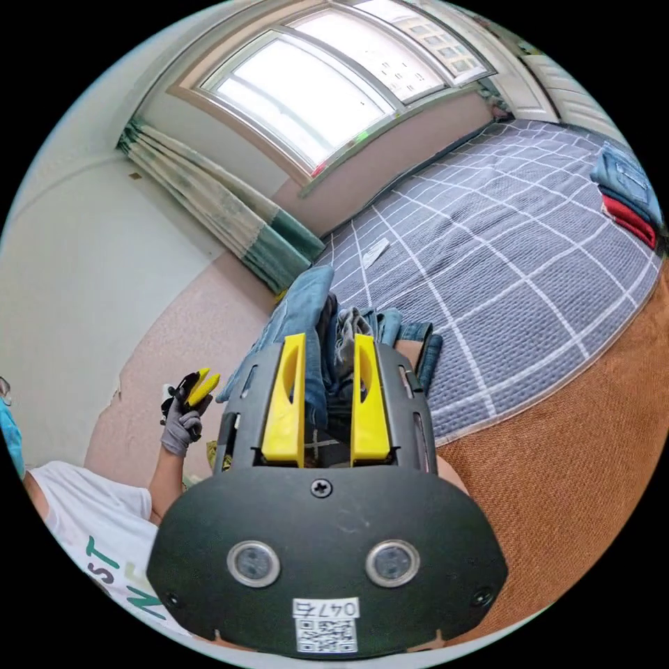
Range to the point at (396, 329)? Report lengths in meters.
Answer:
approximately 0.378 m
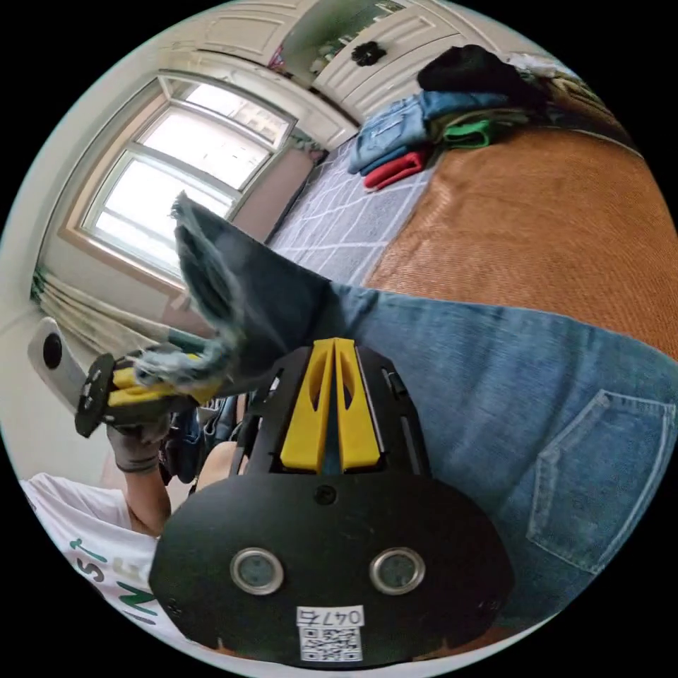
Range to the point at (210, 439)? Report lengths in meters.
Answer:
approximately 0.392 m
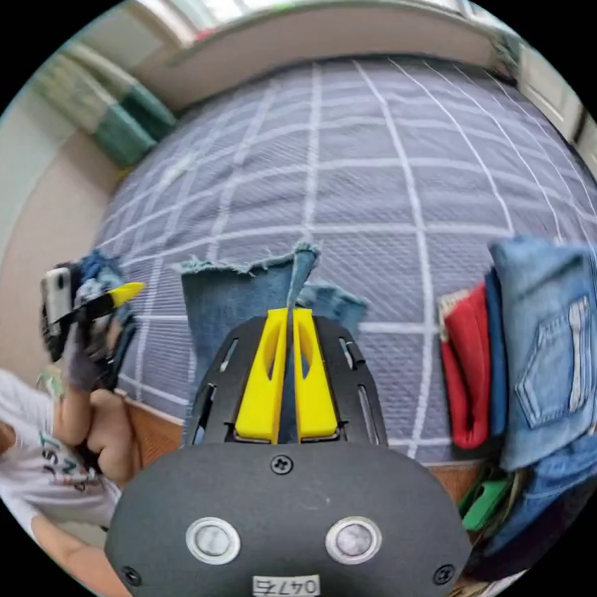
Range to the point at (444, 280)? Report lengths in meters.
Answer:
approximately 0.231 m
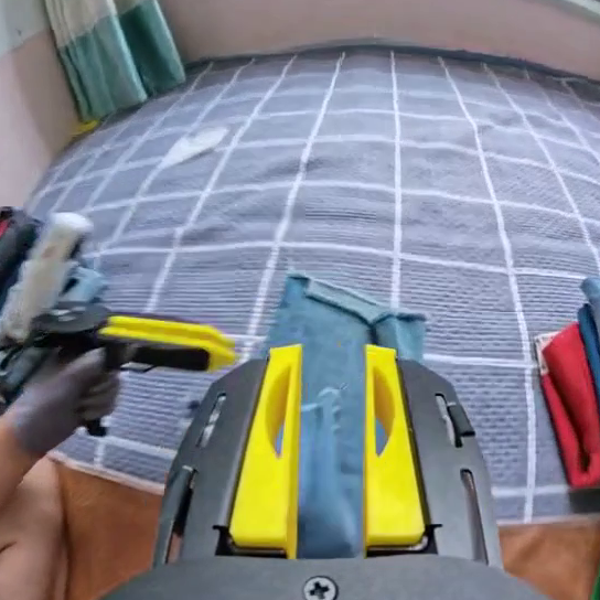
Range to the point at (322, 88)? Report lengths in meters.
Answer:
approximately 0.808 m
